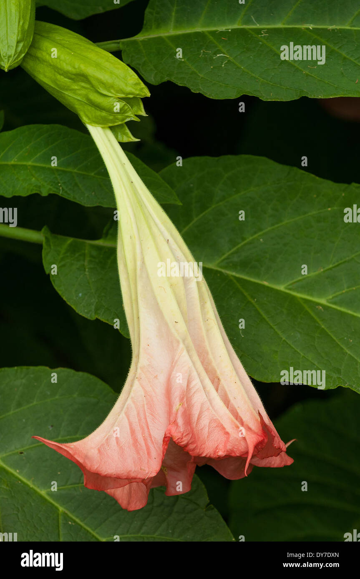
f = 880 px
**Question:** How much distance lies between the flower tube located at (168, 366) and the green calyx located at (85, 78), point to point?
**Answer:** As the crow flies, the flower tube located at (168, 366) to the green calyx located at (85, 78) is 160 mm.

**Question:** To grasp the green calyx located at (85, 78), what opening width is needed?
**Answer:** To fit around the green calyx located at (85, 78), the fingers should spread 36 mm.

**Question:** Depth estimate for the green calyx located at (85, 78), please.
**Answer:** The estimated depth of the green calyx located at (85, 78) from the camera is 471 mm.

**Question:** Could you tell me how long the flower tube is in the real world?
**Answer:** Based on the photo, the length of the flower tube is estimated at 190 mm.

